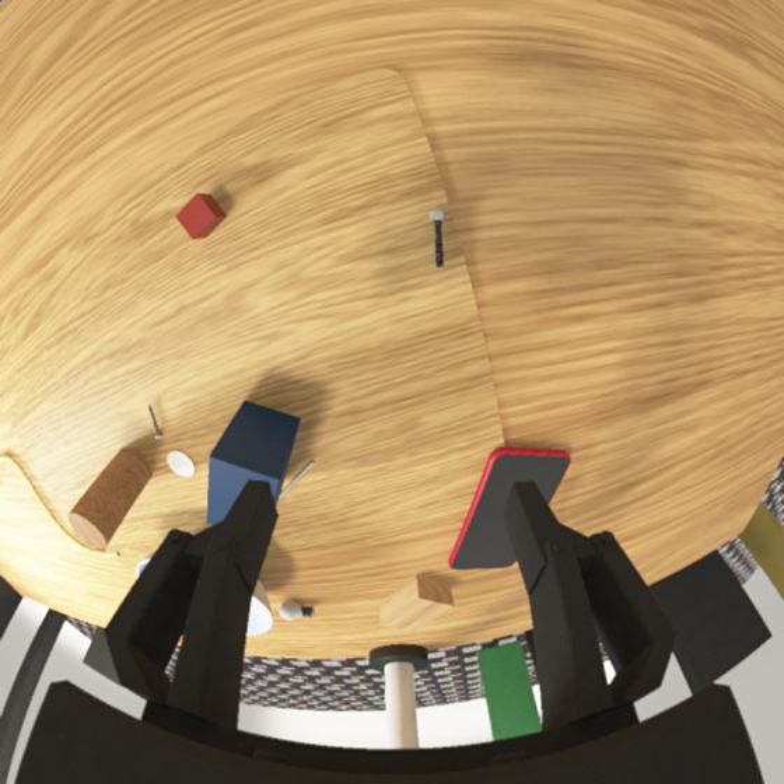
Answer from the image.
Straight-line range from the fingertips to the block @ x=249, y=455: 10.4 centimetres.
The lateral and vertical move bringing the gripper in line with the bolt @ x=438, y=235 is 2.5 centimetres right and 7.8 centimetres up.
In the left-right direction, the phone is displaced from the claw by 7.8 centimetres right.
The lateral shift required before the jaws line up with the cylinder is 20.7 centimetres left.
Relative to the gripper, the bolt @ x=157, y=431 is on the left.
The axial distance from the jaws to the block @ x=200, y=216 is 9.5 centimetres.
